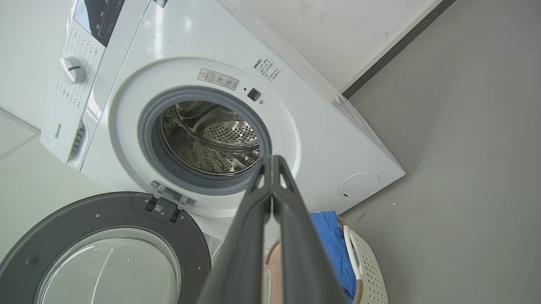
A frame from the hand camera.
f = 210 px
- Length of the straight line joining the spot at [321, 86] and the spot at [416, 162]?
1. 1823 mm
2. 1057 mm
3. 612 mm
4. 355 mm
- 4.
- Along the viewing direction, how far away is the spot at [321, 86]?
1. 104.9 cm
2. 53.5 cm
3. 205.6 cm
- 2.
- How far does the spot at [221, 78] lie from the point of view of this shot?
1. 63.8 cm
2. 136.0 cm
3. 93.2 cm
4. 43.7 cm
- 4.
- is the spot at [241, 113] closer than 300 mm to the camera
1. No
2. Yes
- 1.
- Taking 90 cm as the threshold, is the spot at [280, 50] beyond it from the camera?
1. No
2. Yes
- 1.
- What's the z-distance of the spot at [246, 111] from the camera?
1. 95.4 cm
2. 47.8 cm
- 2.
